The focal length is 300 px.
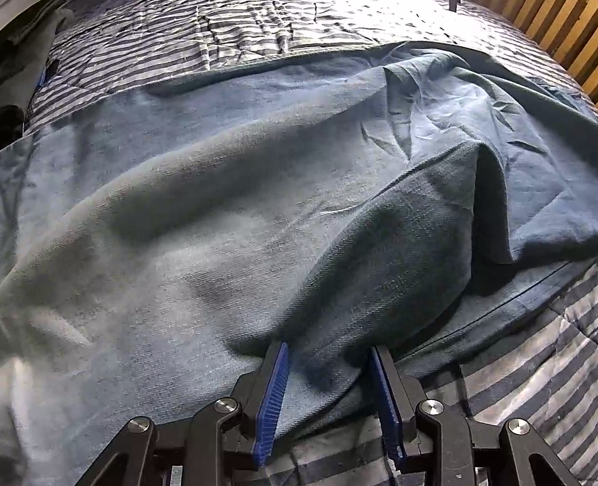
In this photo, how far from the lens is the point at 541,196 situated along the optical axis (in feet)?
0.544

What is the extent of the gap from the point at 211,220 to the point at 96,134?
11.7 cm

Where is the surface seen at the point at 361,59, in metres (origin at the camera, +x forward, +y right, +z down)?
(0.208, 0.048, -0.154)

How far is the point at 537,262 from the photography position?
146mm

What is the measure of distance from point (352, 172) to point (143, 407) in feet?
0.516

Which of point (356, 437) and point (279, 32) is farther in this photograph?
point (279, 32)

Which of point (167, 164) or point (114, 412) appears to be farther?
point (167, 164)

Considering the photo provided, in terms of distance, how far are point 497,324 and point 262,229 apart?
0.437 ft

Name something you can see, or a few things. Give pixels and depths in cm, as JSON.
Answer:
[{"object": "striped quilt", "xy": [567, 351], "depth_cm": 12.6}, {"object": "pants", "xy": [230, 194], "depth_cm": 14.7}]

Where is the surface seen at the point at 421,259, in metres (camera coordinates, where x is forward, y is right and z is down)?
(0.111, 0.049, 0.006)

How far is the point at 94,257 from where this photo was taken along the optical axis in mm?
122

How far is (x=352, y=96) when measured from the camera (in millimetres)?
175

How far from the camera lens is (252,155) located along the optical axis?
15.0 cm

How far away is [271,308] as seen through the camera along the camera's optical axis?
0.409 feet

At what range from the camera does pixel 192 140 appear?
162mm

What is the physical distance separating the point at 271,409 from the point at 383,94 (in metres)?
0.197

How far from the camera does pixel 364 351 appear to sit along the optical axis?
0.112m

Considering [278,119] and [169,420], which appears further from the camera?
[278,119]
